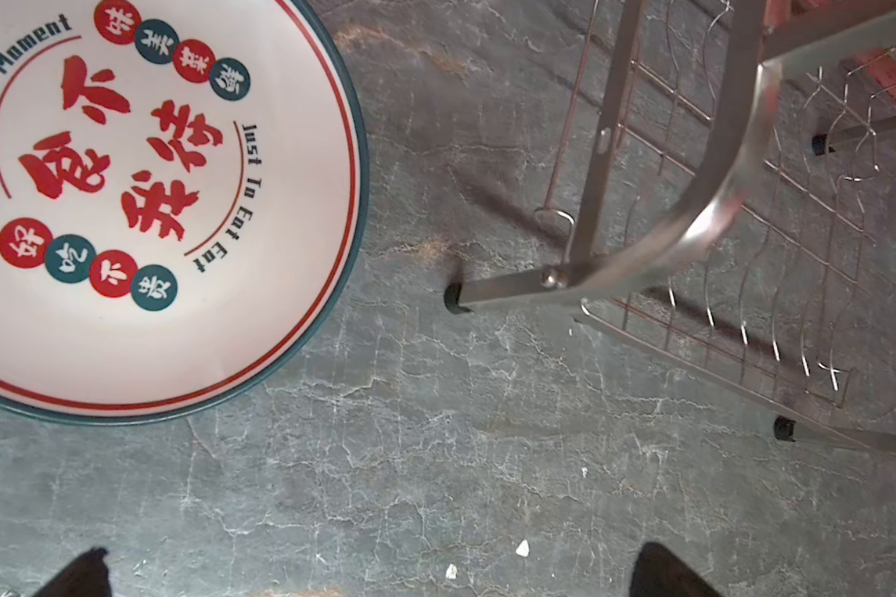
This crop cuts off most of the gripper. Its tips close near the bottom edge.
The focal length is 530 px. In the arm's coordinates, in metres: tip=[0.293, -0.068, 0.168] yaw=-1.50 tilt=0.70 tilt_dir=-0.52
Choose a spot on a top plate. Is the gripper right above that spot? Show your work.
Top plate: at (82, 140)
Going straight down, the gripper lands at: (225, 427)
Offset right in the picture: about -0.060 m
Offset up in the picture: about 0.113 m
Picture right, in the arm's axes = (cos(yaw), sin(yaw)) = (cos(-1.50), sin(-1.50)) = (0.071, -0.997)
Picture up, in the arm's axes = (-sin(yaw), cos(yaw)) = (0.997, 0.071)
Move = offset right * picture right + offset up * picture up = -0.060 * (0.071, -0.997) + 0.113 * (0.997, 0.071) = (0.108, 0.068) m
Goal = tip + move = (0.293, -0.068) + (0.108, 0.068) = (0.401, 0.000) m
Length of the move = sqrt(0.108^2 + 0.068^2) = 0.128 m
Lined up (within 0.02 m)? 0.128 >= 0.02, so no
